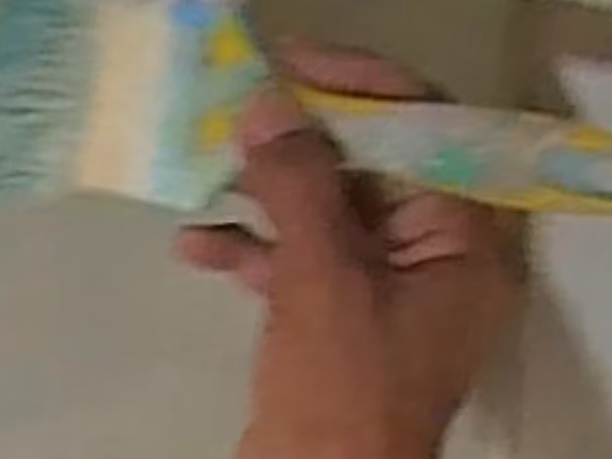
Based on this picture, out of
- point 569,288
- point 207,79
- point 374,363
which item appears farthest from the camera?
point 569,288

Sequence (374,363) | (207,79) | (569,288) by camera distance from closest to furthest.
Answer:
1. (374,363)
2. (207,79)
3. (569,288)

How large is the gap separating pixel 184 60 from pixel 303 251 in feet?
0.235

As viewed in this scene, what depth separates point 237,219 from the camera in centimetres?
40.2

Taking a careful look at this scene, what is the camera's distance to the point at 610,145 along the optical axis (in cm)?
33.9

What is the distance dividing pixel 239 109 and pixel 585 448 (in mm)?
302

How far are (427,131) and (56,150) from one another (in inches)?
4.31

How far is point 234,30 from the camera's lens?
0.372 meters

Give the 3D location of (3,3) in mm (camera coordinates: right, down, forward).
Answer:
(-86, -64, 376)

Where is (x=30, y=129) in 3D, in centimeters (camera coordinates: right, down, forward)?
(-8.0, -2.9, 38.6)

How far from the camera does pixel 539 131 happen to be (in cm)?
34.5

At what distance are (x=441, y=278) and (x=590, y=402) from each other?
0.876 feet

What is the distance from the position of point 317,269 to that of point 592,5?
0.249 meters

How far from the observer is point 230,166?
0.377m

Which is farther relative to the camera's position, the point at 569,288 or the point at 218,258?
the point at 569,288

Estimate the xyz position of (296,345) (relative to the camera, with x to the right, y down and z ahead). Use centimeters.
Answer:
(-0.2, 2.9, 33.9)

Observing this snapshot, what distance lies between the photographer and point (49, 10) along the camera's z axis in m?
0.383

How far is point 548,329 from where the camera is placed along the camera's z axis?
0.593 metres

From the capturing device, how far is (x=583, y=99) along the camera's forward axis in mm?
547

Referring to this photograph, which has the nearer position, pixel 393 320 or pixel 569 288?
pixel 393 320

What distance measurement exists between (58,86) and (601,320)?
0.282 meters

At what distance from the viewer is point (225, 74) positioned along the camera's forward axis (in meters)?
0.374
